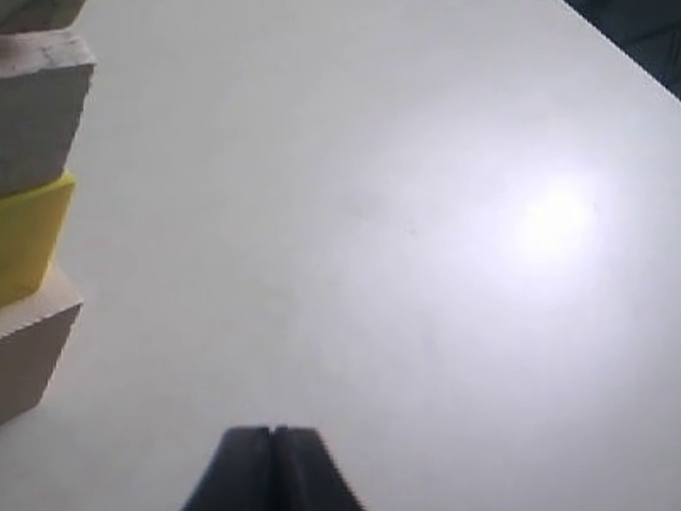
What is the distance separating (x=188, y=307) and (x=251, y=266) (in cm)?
5.2

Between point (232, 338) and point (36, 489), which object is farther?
point (232, 338)

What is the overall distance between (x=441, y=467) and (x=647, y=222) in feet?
1.140

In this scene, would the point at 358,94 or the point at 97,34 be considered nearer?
the point at 97,34

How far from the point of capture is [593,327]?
57.7 cm

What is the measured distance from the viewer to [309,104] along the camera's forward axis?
587mm

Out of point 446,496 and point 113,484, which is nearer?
point 113,484

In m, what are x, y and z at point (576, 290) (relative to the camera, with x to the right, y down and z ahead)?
(0.162, 0.024, 0.596)

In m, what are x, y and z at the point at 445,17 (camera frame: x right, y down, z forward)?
(0.092, -0.210, 0.758)

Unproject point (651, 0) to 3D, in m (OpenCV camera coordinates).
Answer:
(0.892, -0.735, 2.539)

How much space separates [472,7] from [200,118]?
0.369m

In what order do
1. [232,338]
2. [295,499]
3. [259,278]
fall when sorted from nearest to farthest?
[295,499] < [232,338] < [259,278]

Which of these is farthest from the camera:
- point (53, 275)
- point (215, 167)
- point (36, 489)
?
point (215, 167)

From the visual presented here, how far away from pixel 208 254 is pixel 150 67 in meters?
0.151

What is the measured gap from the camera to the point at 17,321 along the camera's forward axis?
0.285m

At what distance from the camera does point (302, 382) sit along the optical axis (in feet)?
1.421

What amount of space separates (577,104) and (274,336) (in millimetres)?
442

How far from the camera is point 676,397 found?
572 millimetres

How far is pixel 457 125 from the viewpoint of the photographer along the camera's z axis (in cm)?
65.7

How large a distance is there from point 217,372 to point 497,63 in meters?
0.450

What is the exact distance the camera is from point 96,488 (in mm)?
347

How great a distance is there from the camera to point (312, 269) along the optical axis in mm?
488

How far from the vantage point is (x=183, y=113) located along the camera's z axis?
1.708 feet
